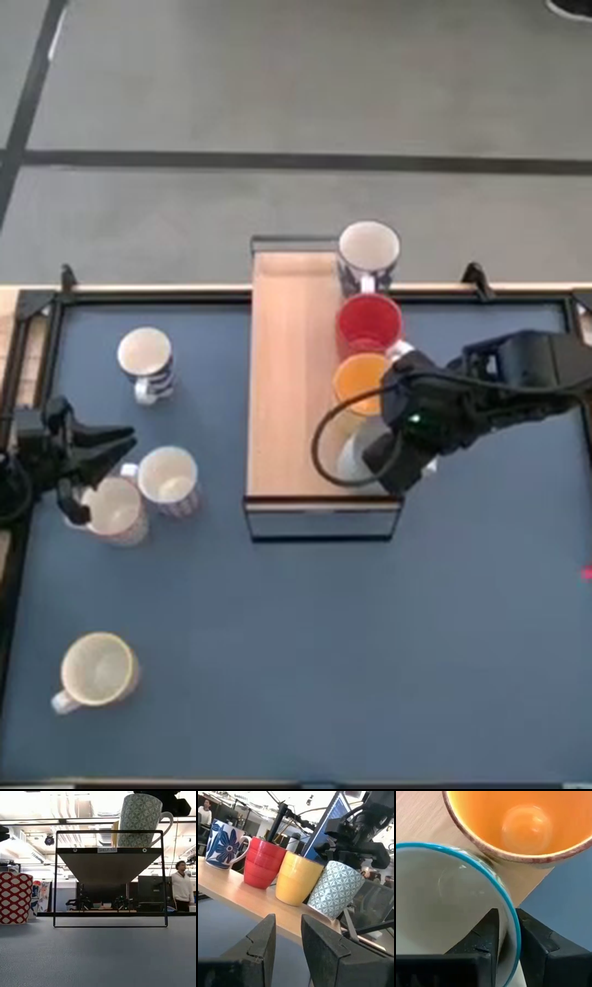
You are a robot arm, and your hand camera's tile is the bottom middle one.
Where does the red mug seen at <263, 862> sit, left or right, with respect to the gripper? Left
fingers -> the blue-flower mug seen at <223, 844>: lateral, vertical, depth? Left by 12.8 centimetres, up by 1.7 centimetres and forward by 33.5 centimetres
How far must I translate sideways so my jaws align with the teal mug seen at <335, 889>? Right by 10.8 centimetres
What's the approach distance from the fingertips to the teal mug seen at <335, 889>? Around 21.9 centimetres
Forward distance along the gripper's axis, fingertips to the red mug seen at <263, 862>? Around 28.5 centimetres
